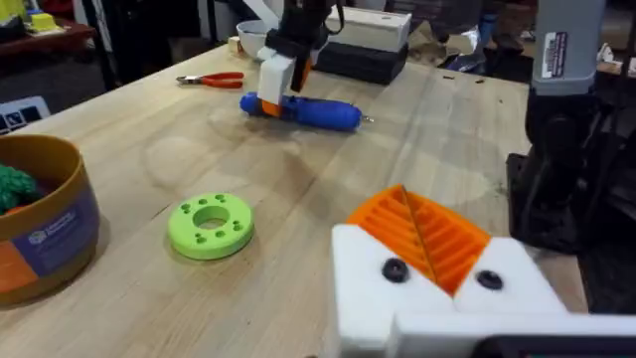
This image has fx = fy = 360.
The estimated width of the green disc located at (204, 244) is 0.086 metres.
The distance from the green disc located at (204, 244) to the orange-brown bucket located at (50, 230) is 0.125 metres.
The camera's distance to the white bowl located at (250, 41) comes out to 0.808 metres.
